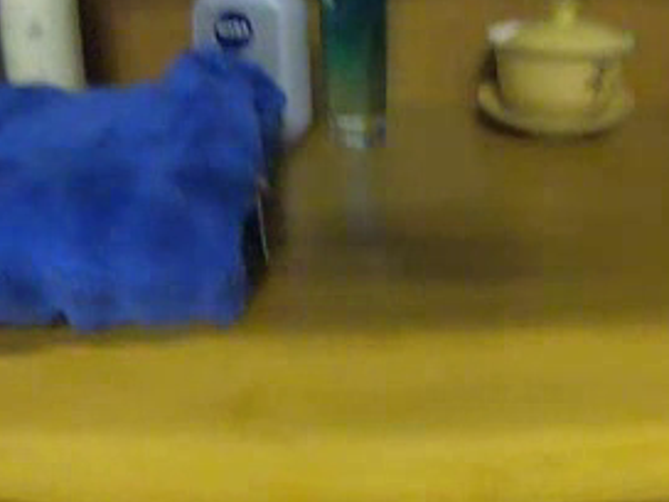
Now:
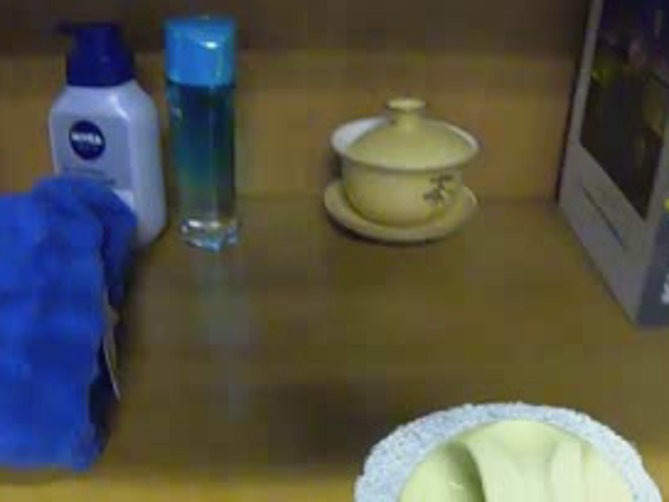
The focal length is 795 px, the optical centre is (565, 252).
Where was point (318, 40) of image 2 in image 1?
out of view
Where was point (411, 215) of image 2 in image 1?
[572, 105]
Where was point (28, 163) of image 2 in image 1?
[159, 80]
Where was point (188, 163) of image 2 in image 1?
[337, 59]
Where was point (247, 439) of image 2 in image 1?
[414, 296]
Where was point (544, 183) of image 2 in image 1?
out of view
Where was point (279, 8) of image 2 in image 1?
out of view
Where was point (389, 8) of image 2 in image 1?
out of view
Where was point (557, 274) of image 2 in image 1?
out of view
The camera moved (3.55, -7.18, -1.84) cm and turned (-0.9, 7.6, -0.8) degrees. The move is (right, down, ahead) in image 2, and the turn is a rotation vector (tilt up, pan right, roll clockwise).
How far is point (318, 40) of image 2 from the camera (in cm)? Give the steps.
Match in image 1: out of view, so can't triangulate
Estimated depth ≈ 45.4 cm
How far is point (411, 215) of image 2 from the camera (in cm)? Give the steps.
Match in image 1: (572, 105)
Lens distortion: too large to triangulate
Estimated depth ≈ 44.0 cm
